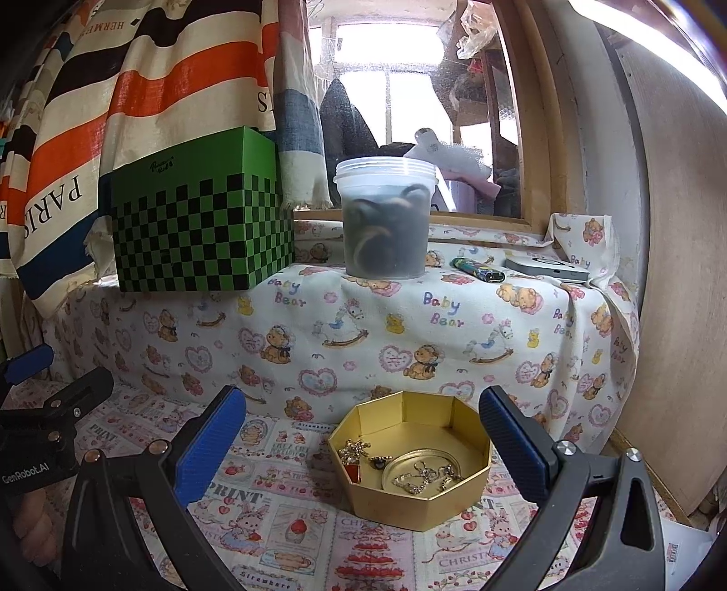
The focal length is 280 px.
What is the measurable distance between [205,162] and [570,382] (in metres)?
0.373

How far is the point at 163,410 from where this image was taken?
238 millimetres

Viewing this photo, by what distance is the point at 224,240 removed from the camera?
191mm

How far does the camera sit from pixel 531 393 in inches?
9.21

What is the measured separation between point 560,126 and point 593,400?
14.59 inches

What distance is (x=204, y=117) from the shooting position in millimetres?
248

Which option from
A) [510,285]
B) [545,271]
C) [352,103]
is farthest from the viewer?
[352,103]

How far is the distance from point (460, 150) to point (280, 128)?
27.7 centimetres

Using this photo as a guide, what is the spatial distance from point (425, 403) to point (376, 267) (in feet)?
0.426

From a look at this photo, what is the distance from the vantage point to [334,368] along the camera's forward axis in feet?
0.793

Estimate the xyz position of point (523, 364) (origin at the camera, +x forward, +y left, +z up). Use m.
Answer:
(0.223, -0.147, -0.053)

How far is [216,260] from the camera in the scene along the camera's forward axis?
0.196 m

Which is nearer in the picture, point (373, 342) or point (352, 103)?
point (373, 342)

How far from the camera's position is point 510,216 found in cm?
37.8

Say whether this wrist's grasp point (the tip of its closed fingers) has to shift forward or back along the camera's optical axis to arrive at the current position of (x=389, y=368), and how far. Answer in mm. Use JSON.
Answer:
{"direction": "forward", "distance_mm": 109}

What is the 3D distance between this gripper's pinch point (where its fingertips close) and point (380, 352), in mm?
108

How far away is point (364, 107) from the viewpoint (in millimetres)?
436

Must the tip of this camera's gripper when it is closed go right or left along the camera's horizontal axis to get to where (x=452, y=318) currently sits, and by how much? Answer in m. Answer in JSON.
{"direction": "right", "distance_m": 0.070}

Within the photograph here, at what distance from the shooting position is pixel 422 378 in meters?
0.241

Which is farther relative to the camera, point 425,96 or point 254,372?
point 425,96

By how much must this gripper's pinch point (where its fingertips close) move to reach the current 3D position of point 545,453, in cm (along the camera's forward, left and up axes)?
(-6.9, -5.1, -0.6)

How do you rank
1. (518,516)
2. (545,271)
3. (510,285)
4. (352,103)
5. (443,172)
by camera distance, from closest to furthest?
(518,516)
(510,285)
(545,271)
(443,172)
(352,103)

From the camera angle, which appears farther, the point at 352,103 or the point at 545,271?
the point at 352,103

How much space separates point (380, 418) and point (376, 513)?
0.102 meters

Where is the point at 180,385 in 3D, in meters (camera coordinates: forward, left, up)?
(0.260, 0.210, -0.090)

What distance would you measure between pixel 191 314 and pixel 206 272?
6.3 cm

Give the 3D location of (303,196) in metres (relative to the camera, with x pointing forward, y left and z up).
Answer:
(0.241, 0.056, 0.102)
